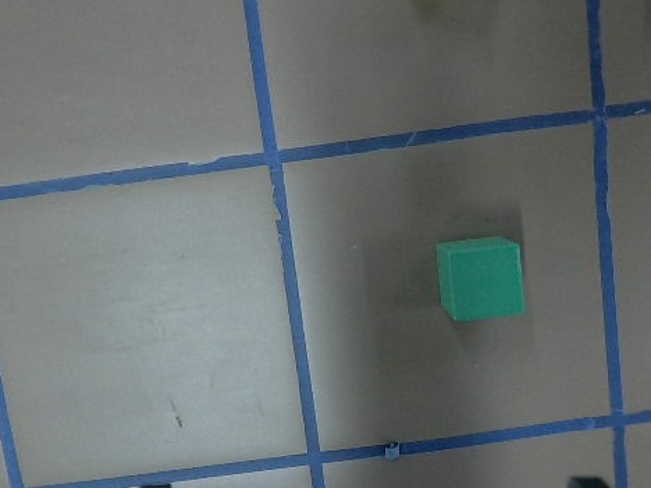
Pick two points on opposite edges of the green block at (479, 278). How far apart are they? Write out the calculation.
Real span ≈ 5.8 cm
Edge pixels: (438, 283), (521, 275)
Span in the image = √((521 - 438)² + (283 - 275)²) = 83 px
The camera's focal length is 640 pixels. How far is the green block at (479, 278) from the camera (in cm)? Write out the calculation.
Depth = focal length · real span / span in the image = 640 · 5.8 / 83 = 44.7 cm
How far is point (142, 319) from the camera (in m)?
0.497
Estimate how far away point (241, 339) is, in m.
0.499
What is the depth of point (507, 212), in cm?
48.3
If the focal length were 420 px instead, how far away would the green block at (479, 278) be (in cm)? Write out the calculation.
Depth = focal length · real span / span in the image = 420 · 5.8 / 83 = 29.3 cm
